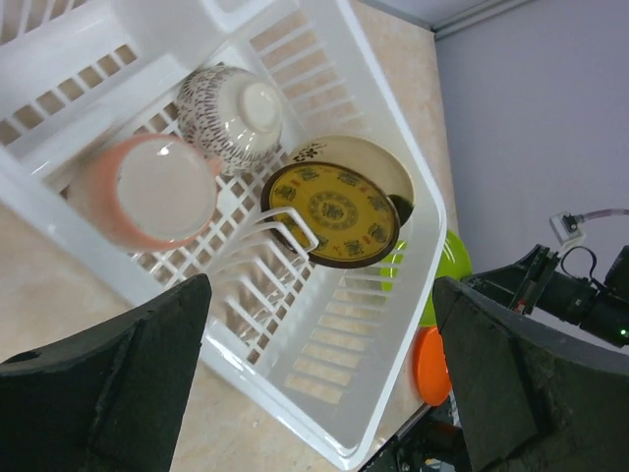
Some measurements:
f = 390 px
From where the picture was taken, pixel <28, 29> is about 294 mm away.
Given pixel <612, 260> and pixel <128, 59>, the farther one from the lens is pixel <612, 260>.
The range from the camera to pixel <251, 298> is 386 mm.
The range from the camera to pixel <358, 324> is 441 mm.
